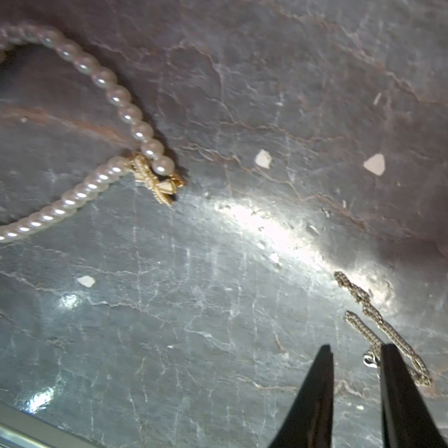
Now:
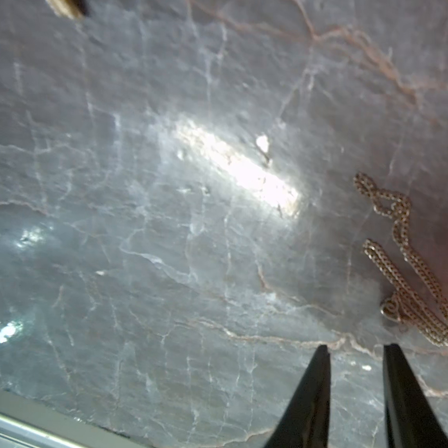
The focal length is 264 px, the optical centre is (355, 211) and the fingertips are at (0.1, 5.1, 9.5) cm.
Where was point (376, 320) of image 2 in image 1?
[361, 368]
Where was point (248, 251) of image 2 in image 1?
[268, 325]
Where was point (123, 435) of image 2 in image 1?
out of view
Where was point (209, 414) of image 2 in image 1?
out of view
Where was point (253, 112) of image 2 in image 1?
[268, 241]
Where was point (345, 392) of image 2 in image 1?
[346, 429]
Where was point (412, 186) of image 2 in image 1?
[371, 275]
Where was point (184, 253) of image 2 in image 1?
[226, 329]
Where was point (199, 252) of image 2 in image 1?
[236, 328]
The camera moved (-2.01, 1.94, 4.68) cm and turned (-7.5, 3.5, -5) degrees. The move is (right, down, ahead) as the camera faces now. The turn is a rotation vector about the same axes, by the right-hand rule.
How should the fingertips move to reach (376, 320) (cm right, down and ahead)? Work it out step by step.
Match in image 1: (361, 368)
Lens distortion: small
With the camera's turn undone = (361, 368) rotated by (7.5, -3.5, 5) degrees = (334, 324)
Parallax in x = 334 - 376 = -42 px
Pixels from centre = 334 - 355 = -21 px
Depth = (focal length · move right - pixels from centre · move ahead) / parallax = (264 · (-2.01) - (-21) · 4.68) / (-42) = (-530.64 - (-98.28)) / (-42) = -432.36 / (-42) = 10.3 cm
Right of the camera ≈ 0.8 cm
Down from the camera ≈ 4.0 cm
From the fingertips = (right, down, depth) - fingertips = (0.8, 4.0, 10.3) - (0.1, 5.1, 9.5) = (0.7, -1.1, 0.8) cm
If I closed now, would that point be between the fingertips? maybe
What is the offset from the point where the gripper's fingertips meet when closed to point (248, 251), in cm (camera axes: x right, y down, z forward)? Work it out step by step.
Match in image 1: (268, 325)
Lens distortion: small, but non-square pixels can throw off triangulation
Estimated depth ≈ 9.4 cm
Right of the camera = (x - centre x) · depth / focal length = (248 - 355) · 9.4 / 264 = -3.8 cm
Down from the camera = (y - centre y) · depth / focal length = (251 - 211) · 9.4 / 264 = 1.4 cm
From the fingertips = (right, down, depth) - fingertips = (-3.8, 1.4, 9.4) - (0.1, 5.1, 9.5) = (-3.9, -3.7, -0.1) cm
If I closed now, would that point be between the fingertips? no
